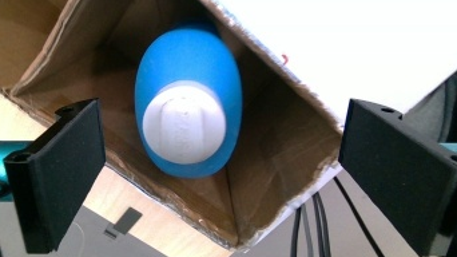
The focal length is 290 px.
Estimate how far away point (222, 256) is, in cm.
40.6
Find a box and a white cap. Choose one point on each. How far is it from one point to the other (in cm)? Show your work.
Box: at (46, 16), depth ≈ 24.5 cm
White cap: at (183, 117), depth ≈ 10.8 cm
Gap in the image plane ≈ 14.7 cm
Depth gap = 24.5 - 10.8 = 13.7 cm
Straight-line distance = √(gap in the image plane² + depth gap²) = √(14.7² + 13.7²) = 20.1 cm
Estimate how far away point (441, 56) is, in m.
0.296
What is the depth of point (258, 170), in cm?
21.7
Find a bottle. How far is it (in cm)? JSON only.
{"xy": [187, 79], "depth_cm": 11.8}
